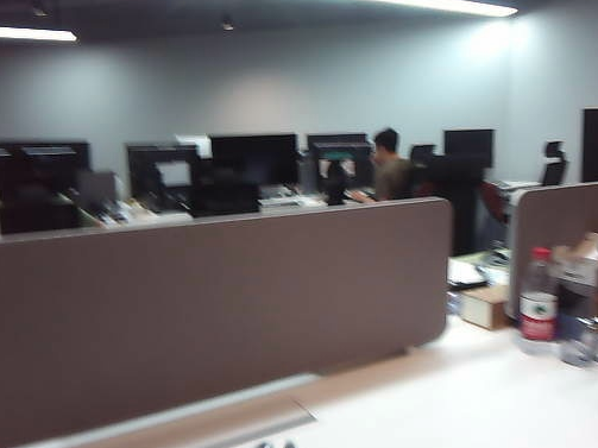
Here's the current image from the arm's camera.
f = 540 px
From the camera, how far is the spot at (114, 358)? 34.3 inches.
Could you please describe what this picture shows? A slightly blurry view of an office, with a desk and low partition in front and a person among several computer monitors in the background.
depth from camera for the bottle near (539, 301) 44.5 inches.
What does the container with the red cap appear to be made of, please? Clear plastic
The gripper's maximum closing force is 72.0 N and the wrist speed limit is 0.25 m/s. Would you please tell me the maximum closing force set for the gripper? 72.0 N
Camera-wise, the spot at (452, 427) or the spot at (30, 128), which is closer? The spot at (452, 427).
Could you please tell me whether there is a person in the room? Yes, there is a person in the background.
